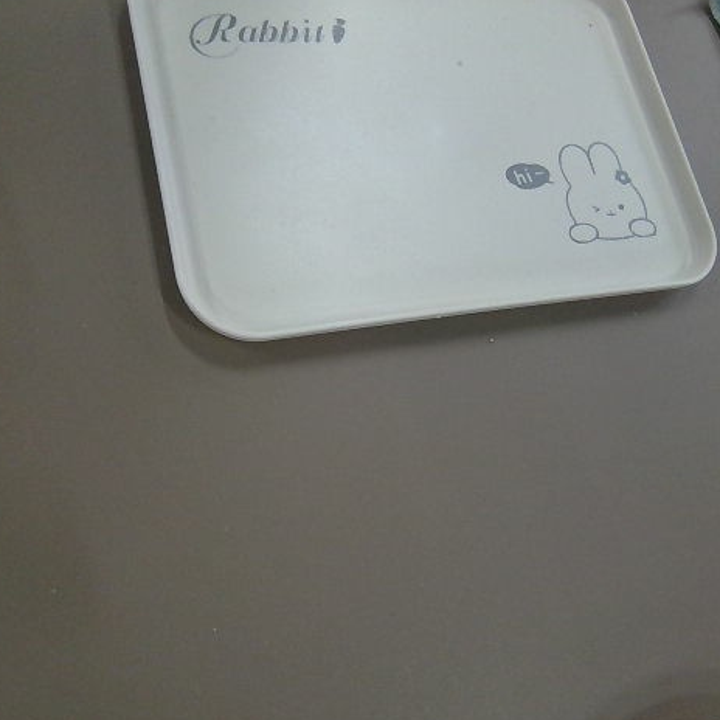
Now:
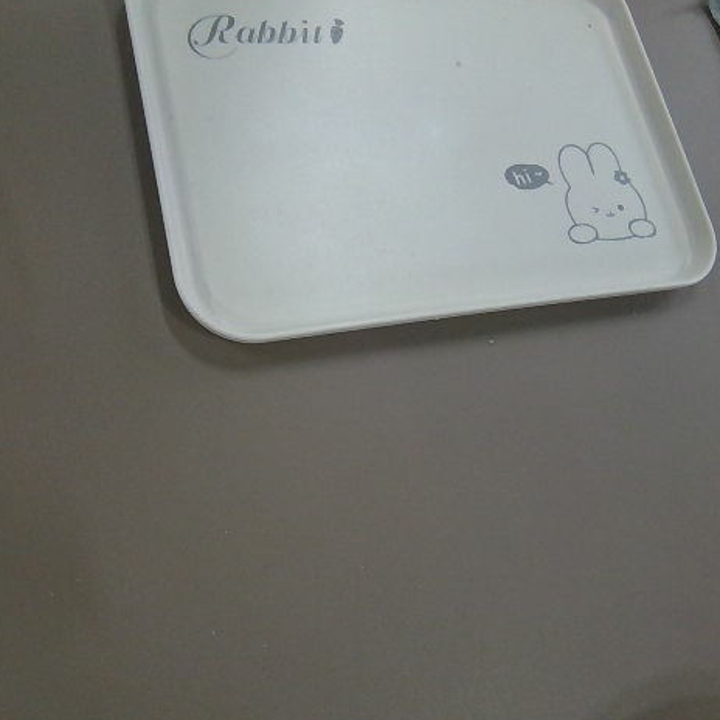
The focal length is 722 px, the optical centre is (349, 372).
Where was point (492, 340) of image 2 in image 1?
[493, 339]
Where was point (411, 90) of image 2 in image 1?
[413, 90]
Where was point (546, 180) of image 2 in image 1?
[547, 180]
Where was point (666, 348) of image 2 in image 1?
[666, 347]
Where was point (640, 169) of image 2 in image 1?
[640, 169]
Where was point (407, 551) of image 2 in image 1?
[407, 549]
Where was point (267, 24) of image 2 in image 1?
[269, 23]
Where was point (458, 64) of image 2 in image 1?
[459, 64]
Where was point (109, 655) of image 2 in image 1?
[111, 651]
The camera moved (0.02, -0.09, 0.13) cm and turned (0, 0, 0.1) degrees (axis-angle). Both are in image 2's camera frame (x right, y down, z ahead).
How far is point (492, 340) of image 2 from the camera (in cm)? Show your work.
Same point in image 1: (493, 339)
Lens distortion: small
Without the rotation = (493, 339) rotated by (0, 0, -0.1) degrees = (493, 339)
Shift in x = 493 - 492 = 1 px, too small to triangulate
Depth by eye ≈ 37.0 cm
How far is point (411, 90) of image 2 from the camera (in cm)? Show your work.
Same point in image 1: (413, 90)
Lens distortion: small
Without the rotation = (413, 90) rotated by (0, 0, -0.1) degrees = (413, 90)
Shift in x = 413 - 411 = 2 px, too small to triangulate
Depth by eye ≈ 40.2 cm
